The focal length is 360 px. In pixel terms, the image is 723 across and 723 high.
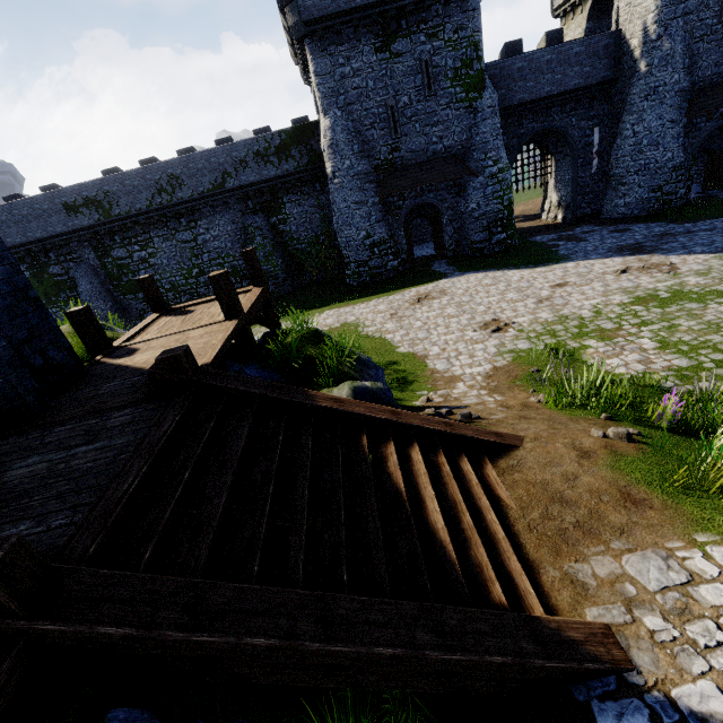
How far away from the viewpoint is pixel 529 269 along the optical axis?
1908 centimetres

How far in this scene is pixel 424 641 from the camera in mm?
2693

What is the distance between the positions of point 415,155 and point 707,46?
59.6ft

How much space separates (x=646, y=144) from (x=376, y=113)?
17.2 meters

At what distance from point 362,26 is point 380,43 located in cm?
123

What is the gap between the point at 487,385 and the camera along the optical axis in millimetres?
10312

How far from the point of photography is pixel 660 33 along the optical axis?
21016 millimetres

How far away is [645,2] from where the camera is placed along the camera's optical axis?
69.3ft

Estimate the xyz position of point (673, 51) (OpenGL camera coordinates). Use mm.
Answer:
(18145, 18014, -21000)

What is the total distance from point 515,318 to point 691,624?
11855mm

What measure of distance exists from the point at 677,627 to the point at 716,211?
89.2ft

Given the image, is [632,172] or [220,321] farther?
[632,172]

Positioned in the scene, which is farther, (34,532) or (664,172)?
(664,172)

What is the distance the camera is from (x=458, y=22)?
20.0 meters

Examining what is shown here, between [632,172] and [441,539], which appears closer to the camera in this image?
[441,539]

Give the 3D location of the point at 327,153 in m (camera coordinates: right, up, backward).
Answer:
(-2.10, 12.71, -22.05)

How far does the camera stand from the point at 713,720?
2.65 metres

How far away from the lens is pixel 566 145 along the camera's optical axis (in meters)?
26.6

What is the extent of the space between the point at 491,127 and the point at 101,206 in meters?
26.3

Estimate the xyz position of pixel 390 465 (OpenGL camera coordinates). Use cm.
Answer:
(37, -136, -470)

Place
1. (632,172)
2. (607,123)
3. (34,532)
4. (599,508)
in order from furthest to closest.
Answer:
(607,123)
(632,172)
(599,508)
(34,532)

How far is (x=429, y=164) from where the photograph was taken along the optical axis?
22656 millimetres

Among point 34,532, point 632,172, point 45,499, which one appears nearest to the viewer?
point 34,532
